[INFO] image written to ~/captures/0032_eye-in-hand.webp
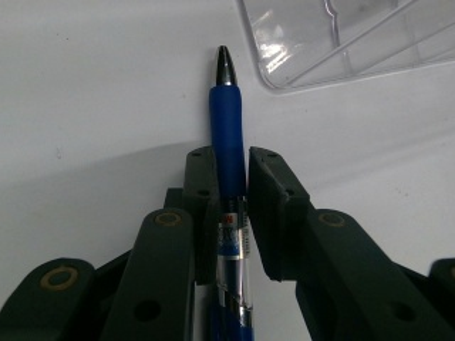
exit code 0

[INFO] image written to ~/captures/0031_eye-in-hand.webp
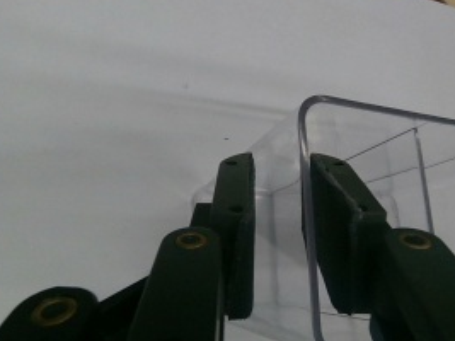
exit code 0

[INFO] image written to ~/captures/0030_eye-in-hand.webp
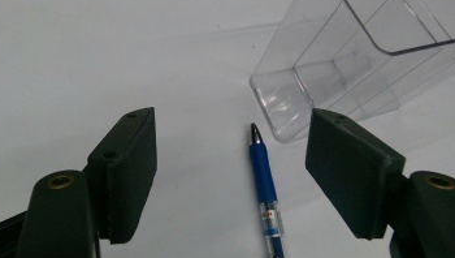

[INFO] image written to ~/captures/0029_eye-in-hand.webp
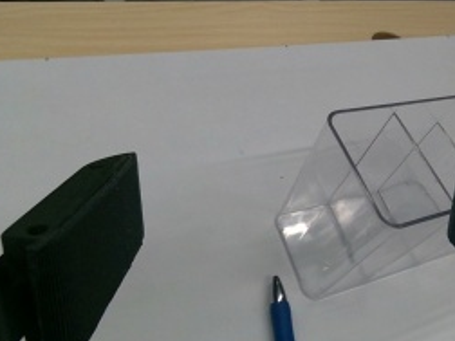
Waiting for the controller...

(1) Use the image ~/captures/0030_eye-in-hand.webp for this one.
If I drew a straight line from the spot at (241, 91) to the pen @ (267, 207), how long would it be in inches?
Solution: around 3.5 in
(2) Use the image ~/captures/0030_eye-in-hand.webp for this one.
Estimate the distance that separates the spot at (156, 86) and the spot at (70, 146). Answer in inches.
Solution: around 2.7 in
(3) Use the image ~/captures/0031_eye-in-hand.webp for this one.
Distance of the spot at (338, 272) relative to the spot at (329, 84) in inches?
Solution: around 6.2 in
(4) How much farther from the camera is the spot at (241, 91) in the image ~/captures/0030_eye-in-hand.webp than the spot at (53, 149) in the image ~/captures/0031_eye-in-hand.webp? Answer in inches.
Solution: 2.0 in
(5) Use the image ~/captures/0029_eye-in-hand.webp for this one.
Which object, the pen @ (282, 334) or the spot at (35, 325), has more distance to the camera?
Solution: the pen @ (282, 334)
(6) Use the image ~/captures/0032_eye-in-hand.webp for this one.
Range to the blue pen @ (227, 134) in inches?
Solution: around 3.7 in
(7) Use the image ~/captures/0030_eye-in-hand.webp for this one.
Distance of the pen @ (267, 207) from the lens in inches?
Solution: around 6.9 in
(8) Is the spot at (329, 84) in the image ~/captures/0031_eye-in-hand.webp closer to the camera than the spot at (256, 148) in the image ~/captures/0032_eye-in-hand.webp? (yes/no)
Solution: no
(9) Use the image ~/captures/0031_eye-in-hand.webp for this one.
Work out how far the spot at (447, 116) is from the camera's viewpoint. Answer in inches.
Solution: around 9.8 in
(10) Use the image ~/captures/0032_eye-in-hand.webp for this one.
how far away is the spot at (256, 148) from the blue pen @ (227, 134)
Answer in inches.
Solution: around 0.4 in
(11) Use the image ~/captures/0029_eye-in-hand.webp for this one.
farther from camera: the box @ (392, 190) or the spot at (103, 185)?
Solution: the box @ (392, 190)
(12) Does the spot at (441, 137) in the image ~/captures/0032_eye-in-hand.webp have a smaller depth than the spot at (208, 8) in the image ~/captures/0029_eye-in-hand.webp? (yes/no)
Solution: yes
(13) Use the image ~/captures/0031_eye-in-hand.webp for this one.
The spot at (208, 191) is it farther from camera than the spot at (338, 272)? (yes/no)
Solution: yes
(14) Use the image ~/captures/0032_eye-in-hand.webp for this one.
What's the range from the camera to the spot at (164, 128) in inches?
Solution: around 4.3 in
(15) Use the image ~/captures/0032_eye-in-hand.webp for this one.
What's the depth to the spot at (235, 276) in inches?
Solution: around 3.5 in
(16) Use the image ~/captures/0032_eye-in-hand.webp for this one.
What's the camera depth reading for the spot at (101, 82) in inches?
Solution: around 4.0 in
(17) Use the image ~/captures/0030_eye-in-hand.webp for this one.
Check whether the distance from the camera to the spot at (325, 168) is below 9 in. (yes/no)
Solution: yes
